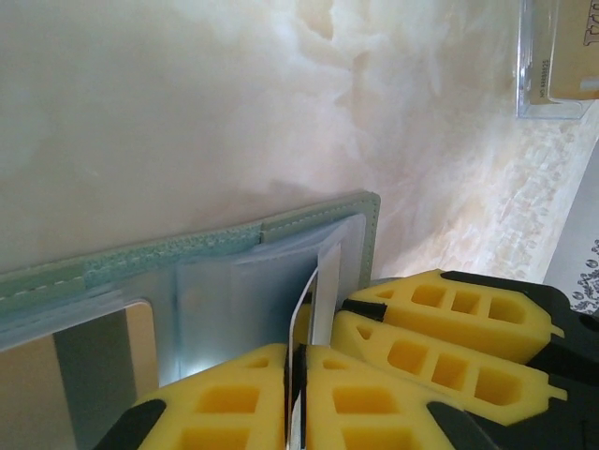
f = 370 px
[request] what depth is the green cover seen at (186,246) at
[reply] The green cover seen at (186,246) sits about 0.084 meters away.
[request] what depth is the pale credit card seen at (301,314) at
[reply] The pale credit card seen at (301,314) sits about 0.110 meters away.
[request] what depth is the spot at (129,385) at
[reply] The spot at (129,385) sits about 0.080 meters away.
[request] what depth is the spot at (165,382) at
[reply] The spot at (165,382) sits about 0.088 meters away.
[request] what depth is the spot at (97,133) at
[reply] The spot at (97,133) sits about 0.067 meters away.
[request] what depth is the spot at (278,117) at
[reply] The spot at (278,117) sits about 0.095 meters away.
